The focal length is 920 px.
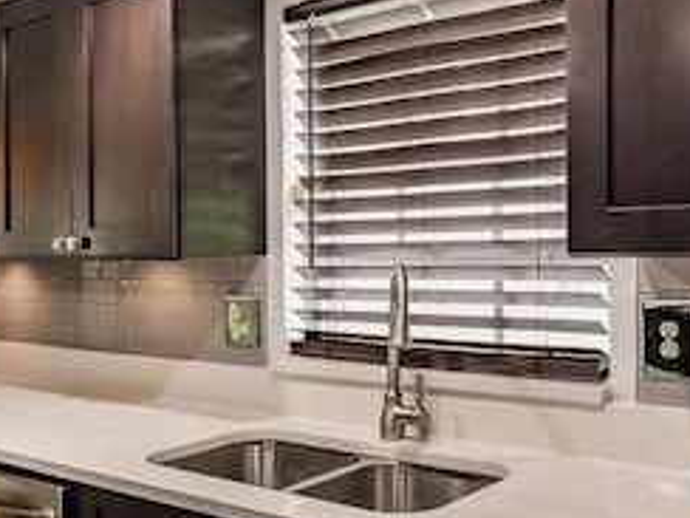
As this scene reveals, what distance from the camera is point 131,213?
256cm

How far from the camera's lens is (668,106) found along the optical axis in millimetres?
1433

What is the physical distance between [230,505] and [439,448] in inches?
20.9

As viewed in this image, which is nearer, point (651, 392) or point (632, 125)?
point (632, 125)

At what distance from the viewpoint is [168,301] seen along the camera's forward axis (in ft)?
9.83

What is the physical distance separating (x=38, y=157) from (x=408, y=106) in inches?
46.3

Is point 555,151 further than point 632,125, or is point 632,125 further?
point 555,151

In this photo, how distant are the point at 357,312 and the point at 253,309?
0.35m

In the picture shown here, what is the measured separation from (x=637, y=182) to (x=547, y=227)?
0.58m

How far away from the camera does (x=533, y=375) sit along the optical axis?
2055mm

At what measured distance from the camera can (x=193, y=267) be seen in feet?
9.56

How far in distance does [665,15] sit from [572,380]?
86 cm

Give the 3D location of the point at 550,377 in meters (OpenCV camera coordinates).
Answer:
(0.46, 0.27, 2.02)

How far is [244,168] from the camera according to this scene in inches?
103

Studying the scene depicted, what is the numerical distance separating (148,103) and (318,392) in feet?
2.85

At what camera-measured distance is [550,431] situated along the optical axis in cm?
198

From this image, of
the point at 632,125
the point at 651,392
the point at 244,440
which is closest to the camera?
the point at 632,125

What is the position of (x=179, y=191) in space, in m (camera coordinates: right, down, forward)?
(-0.40, -0.17, 2.45)

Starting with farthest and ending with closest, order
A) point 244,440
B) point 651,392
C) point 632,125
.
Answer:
1. point 244,440
2. point 651,392
3. point 632,125

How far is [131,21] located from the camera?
256cm

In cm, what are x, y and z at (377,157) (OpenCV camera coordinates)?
(9, -27, 243)

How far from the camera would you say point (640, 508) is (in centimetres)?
156

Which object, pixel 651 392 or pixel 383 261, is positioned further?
pixel 383 261
